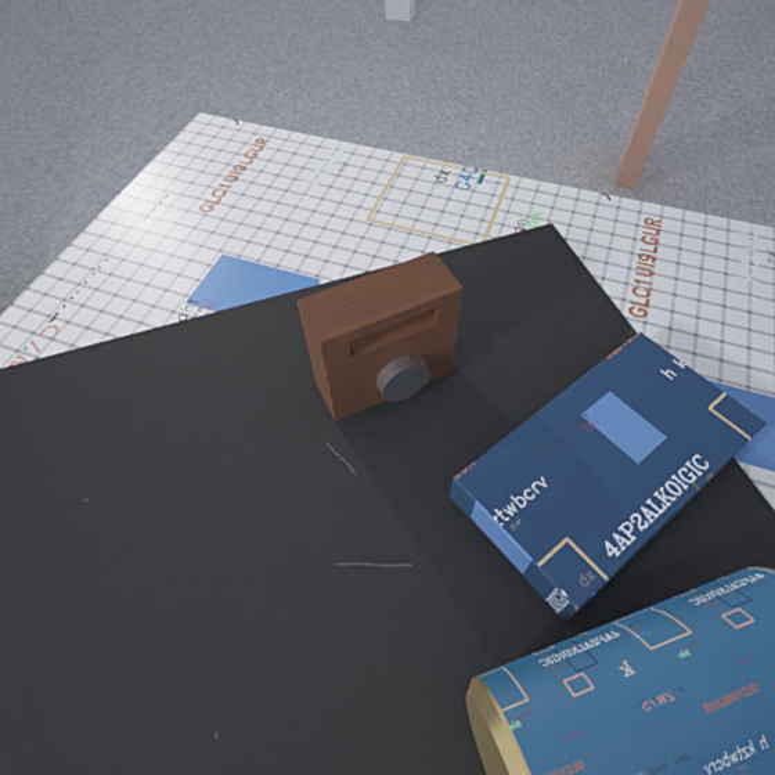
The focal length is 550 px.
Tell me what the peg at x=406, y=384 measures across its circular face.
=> 2.7 cm.
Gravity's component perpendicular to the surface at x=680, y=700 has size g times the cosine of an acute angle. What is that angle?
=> 8°.
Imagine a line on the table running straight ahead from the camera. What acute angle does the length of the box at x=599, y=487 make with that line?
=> 53°.
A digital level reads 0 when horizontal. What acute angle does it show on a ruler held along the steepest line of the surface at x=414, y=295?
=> 0°.
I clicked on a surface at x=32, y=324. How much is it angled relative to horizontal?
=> 0°.
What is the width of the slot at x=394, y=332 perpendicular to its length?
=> 1.3 cm.
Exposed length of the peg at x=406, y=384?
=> 0.8 cm.
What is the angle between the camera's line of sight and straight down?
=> 34°.
